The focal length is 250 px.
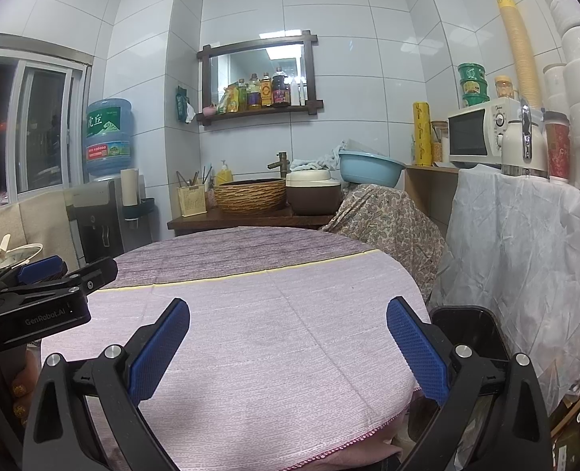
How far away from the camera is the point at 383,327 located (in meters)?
0.32

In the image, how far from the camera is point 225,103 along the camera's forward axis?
127.5 centimetres

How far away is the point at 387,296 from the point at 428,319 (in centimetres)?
8.8

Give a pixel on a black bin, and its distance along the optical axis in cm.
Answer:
(468,331), 53.3 cm

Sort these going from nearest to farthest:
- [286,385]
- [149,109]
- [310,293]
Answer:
[286,385] → [310,293] → [149,109]

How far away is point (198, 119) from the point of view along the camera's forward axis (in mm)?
1360

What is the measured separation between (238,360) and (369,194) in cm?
88.0

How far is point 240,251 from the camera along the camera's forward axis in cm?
64.6

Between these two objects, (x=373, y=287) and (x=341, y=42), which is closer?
(x=373, y=287)

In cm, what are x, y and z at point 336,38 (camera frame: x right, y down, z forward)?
(29.8, -123.9, 116.4)

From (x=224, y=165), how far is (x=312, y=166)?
0.64m

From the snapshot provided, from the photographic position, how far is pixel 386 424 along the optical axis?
0.17 m

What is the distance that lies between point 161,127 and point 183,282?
953mm

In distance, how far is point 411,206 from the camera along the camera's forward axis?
990mm

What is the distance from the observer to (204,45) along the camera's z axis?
1.22m

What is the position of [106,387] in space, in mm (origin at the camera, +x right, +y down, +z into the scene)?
(-54, 46, 47)

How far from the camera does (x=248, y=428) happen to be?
0.18 metres

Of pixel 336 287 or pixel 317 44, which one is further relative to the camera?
pixel 317 44
